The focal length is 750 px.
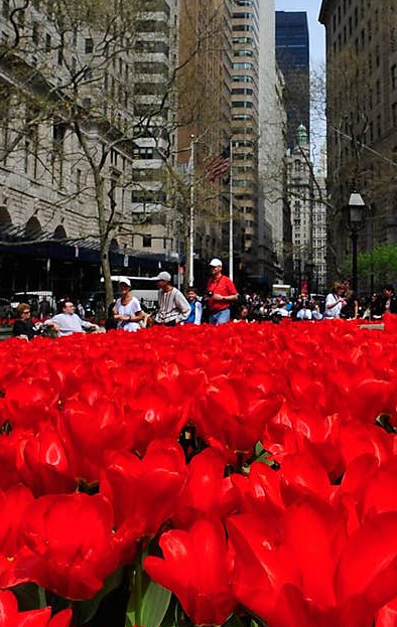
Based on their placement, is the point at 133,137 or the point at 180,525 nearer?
the point at 180,525

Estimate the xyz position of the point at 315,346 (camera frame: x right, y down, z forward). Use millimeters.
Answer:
(562, 155, 3532)

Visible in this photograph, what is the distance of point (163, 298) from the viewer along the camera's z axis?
13205 mm

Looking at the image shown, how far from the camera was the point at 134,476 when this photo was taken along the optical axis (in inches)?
40.4

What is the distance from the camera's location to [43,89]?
31462 millimetres

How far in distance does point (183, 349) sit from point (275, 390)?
2.04 m

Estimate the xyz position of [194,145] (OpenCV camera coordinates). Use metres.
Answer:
(-0.11, -8.08, 35.68)

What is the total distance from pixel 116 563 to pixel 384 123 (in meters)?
60.7

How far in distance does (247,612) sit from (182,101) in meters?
31.4

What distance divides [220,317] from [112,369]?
34.5ft

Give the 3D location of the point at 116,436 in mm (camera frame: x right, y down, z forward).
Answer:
(-137, 210, 1324)

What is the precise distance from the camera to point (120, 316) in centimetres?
1410

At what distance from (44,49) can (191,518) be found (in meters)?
23.4

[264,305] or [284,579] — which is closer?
[284,579]

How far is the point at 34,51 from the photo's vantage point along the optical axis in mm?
22772

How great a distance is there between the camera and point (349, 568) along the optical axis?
69cm

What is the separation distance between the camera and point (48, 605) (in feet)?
3.62

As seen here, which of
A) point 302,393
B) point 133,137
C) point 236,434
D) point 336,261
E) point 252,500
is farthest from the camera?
point 336,261

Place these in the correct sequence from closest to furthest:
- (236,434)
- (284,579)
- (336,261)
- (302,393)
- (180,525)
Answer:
1. (284,579)
2. (180,525)
3. (236,434)
4. (302,393)
5. (336,261)

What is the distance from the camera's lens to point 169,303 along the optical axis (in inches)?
506

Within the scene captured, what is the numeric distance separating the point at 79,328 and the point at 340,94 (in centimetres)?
3479

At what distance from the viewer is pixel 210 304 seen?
12921 mm

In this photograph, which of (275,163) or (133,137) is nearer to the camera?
(133,137)
